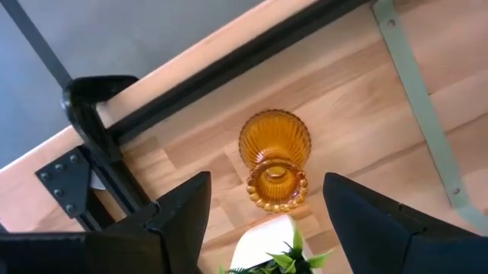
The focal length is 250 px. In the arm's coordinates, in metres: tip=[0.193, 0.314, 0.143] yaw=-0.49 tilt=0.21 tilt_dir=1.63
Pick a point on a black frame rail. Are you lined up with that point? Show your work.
Black frame rail: at (88, 90)
Going straight down, the gripper lands at: (271, 145)
Gap right in the image: about -0.168 m
Gap up in the image: about 0.044 m
Image right, in the arm's axes = (cos(yaw), sin(yaw)) = (cos(-0.49), sin(-0.49)) = (0.882, -0.471)
Image up, in the arm's axes = (-sin(yaw), cos(yaw)) = (0.471, 0.882)
Move = gap right * image right + gap up * image up = -0.168 * (0.882, -0.471) + 0.044 * (0.471, 0.882) = (-0.127, 0.118) m
New position = tip + move = (0.193, 0.314) + (-0.127, 0.118) = (0.066, 0.432) m
Length of the move = sqrt((-0.127)^2 + 0.118^2) = 0.173 m
Lined up (within 0.02 m)? 0.173 >= 0.02, so no
